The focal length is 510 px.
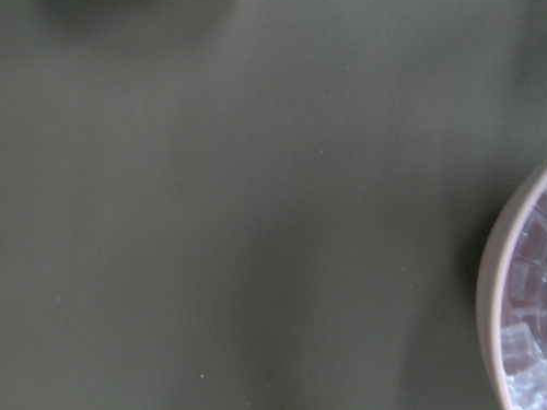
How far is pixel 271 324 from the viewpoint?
31.0cm

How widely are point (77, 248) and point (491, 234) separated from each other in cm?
24.5

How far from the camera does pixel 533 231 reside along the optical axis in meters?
0.27

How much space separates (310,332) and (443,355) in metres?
0.08

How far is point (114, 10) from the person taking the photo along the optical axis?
310 millimetres

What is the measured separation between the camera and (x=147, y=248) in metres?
0.31

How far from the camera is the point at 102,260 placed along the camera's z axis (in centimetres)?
31.3

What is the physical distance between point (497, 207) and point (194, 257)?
0.595 feet

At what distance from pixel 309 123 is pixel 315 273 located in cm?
9.1

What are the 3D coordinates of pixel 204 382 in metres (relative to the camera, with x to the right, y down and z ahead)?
(-0.043, 0.109, 0.312)

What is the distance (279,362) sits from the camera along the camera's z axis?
31.0 cm

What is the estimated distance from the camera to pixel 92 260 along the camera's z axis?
314mm

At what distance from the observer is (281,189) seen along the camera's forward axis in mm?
308

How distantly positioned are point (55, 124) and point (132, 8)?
88 mm

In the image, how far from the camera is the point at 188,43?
30.8 cm

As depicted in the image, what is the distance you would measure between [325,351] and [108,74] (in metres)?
0.22

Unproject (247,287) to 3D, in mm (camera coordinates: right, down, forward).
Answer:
(-16, 50, 310)

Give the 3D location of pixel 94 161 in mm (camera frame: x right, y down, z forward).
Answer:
(-113, -28, 312)
